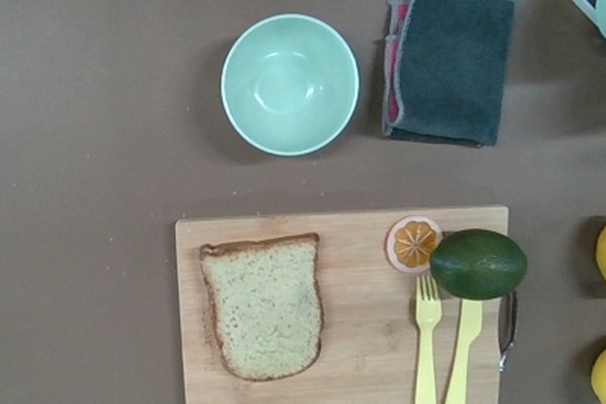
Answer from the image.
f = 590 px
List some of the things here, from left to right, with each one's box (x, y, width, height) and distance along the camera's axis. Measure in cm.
- bread slice: [200, 233, 124, 148]; 58.4 cm
- mint green bowl: [221, 14, 138, 142]; 54.8 cm
- dried orange slice: [385, 215, 57, 59]; 57.3 cm
- green avocado: [430, 228, 97, 73]; 52.4 cm

